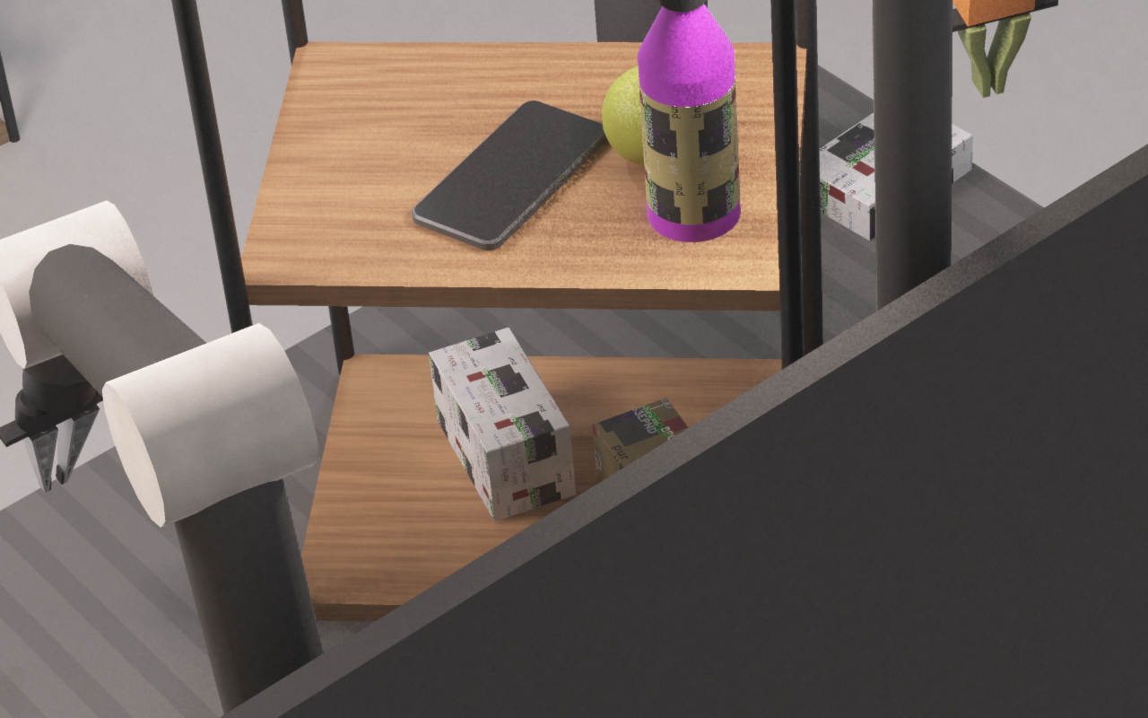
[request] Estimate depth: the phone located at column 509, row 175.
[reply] Roughly 2.16 meters from the viewpoint.
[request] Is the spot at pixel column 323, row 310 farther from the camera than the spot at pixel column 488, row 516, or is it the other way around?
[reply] That's the spot at pixel column 323, row 310.
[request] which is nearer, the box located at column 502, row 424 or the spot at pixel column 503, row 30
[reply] The box located at column 502, row 424 is the nearer one.
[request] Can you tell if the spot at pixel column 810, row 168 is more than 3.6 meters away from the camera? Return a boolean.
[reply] false
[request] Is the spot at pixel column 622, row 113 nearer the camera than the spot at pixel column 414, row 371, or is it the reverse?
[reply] That's the spot at pixel column 622, row 113.
